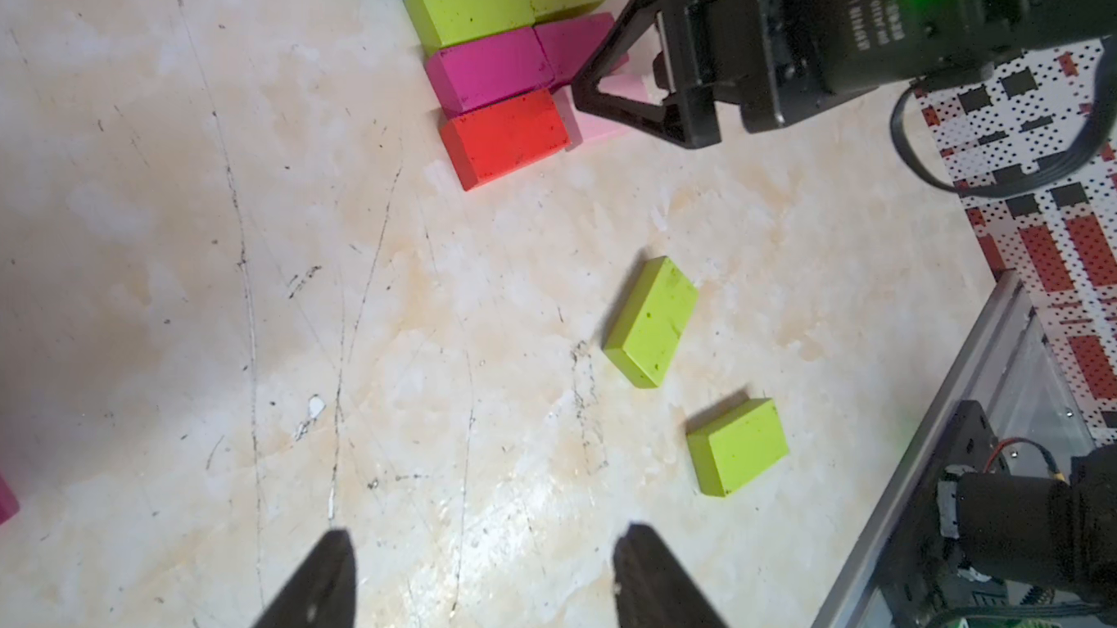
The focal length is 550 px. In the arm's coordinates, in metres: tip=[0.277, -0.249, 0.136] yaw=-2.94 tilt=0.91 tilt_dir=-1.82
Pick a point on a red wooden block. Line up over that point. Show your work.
Red wooden block: pixel (501, 137)
Spot straight below the gripper: (316, 498)
Offset right in the image ≈ 0.065 m
Offset up in the image ≈ 0.143 m
Image right, in the arm's axes = (cos(yaw), sin(yaw)) = (cos(-2.94), sin(-2.94)) = (-0.980, -0.200)
Image up, in the arm's axes = (-sin(yaw), cos(yaw)) = (0.200, -0.980)
Move = offset right × image right + offset up × image up = 0.065 × (-0.980, -0.200) + 0.143 × (0.200, -0.980) = (-0.035, -0.153) m
New position = tip + move = (0.277, -0.249) + (-0.035, -0.153) = (0.242, -0.402) m
Distance to move = √((-0.035)² + (-0.153)²) = 0.157 m
Already lined up (within 0.02 m)? 0.157 ≥ 0.02, so no
